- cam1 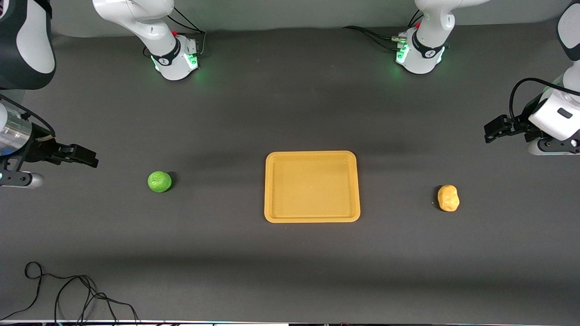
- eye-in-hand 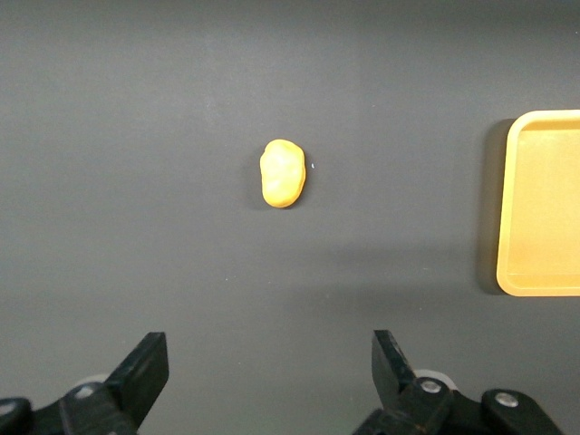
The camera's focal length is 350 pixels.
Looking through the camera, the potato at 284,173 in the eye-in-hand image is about 19in away.
